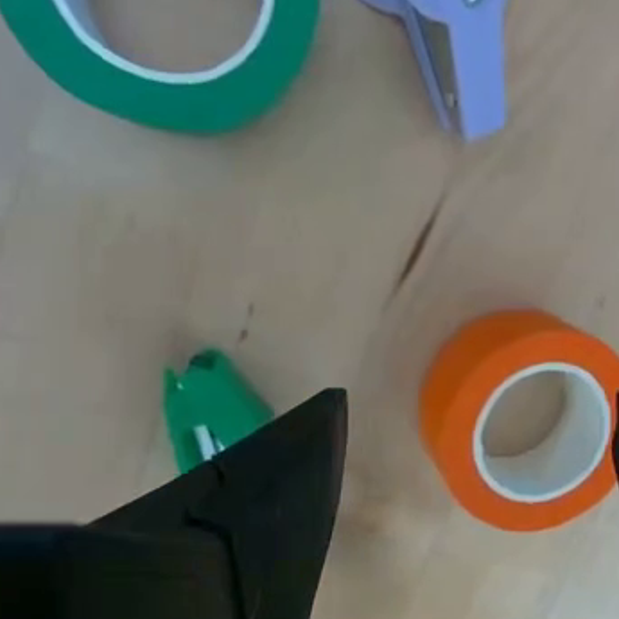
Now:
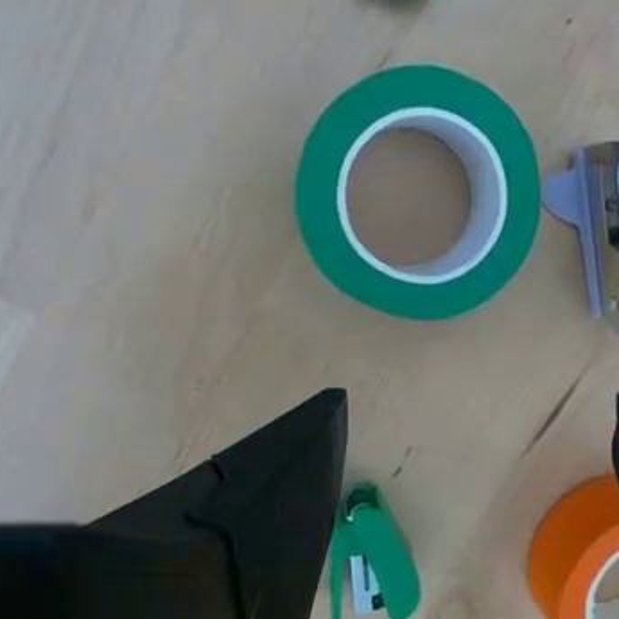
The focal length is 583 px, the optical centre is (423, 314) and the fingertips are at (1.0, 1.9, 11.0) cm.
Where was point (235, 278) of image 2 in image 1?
out of view
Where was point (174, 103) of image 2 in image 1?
out of view
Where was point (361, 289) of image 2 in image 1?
[125, 104]
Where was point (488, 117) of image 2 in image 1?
out of view
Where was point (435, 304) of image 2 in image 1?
[221, 110]
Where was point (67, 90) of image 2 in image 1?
out of view
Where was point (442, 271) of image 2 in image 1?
[215, 65]
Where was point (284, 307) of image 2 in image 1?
[54, 149]
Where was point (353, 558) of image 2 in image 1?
[195, 428]
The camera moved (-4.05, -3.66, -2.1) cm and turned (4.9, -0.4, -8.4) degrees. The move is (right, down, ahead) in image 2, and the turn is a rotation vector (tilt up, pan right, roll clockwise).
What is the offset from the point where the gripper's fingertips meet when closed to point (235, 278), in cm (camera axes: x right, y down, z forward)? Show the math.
Match in image 1: out of view, so can't triangulate
Estimated depth ≈ 15.5 cm
Right of the camera = (x - centre x) * depth / focal length = (235 - 423) * 15.5 / 583 = -5.0 cm
Down from the camera = (y - centre y) * depth / focal length = (278 - 314) * 15.5 / 583 = -1.0 cm
Offset = (right, down, depth) - fingertips = (-5.0, -1.0, 15.5) - (1.0, 1.9, 11.0) = (-6.0, -2.9, 4.5) cm
Would closing now pinch that exact spot? no
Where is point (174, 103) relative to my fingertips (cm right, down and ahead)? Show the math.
Match in image 1: out of view, so can't triangulate
Estimated depth ≈ 14.4 cm
Right of the camera = (x - centre x) * depth / focal length = (174 - 423) * 14.4 / 583 = -6.2 cm
Down from the camera = (y - centre y) * depth / focal length = (103 - 314) * 14.4 / 583 = -5.2 cm
Offset = (right, down, depth) - fingertips = (-6.2, -5.2, 14.4) - (1.0, 1.9, 11.0) = (-7.2, -7.1, 3.4) cm
Would closing now pinch that exact spot? no
